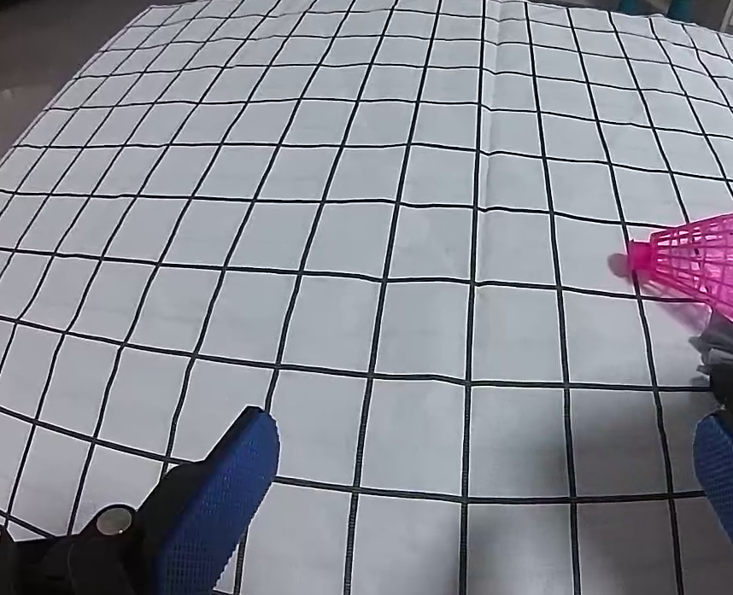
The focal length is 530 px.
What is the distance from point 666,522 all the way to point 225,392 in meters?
0.177

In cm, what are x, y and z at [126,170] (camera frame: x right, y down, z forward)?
(-15.6, -7.5, 30.1)

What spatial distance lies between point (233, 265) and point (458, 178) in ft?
0.404

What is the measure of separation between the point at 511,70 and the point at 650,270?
0.628 ft

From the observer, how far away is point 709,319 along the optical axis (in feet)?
0.643

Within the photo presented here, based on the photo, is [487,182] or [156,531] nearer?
[156,531]

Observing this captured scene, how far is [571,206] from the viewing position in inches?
9.81

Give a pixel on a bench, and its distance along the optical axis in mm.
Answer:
(332,242), 248 mm

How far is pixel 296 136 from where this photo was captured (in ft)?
0.990

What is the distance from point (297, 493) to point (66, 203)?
0.234 m

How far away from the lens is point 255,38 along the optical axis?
1.272 feet

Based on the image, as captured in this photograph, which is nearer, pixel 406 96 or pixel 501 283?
pixel 501 283

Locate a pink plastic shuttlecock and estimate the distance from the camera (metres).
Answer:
(721, 266), 0.189 metres

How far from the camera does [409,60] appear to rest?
345 millimetres

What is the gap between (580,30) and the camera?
36.8cm

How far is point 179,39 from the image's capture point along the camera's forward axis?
406 millimetres

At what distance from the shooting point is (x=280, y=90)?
0.334 meters

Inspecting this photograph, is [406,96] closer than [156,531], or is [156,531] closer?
[156,531]

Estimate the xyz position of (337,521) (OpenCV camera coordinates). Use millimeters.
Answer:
(-13, 78, 172)
